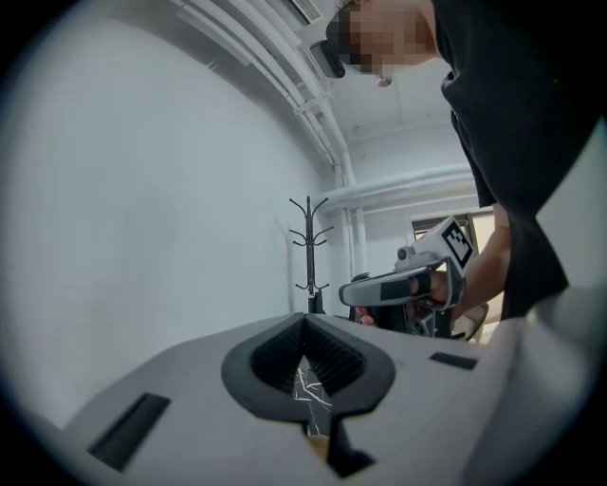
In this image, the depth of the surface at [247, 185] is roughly 0.93m.
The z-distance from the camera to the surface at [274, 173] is 1.19m.
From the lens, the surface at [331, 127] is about 1.38m away.
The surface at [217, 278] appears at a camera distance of 0.70m.
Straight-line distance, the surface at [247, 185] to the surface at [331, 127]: 1.27m.
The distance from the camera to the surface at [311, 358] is 0.09m.
